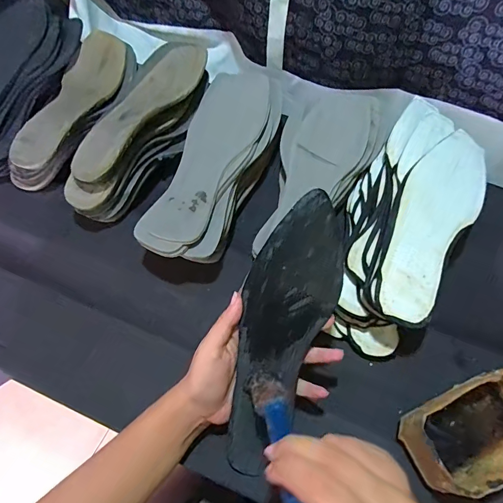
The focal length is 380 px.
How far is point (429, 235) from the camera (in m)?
0.410
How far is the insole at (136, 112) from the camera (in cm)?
45.7
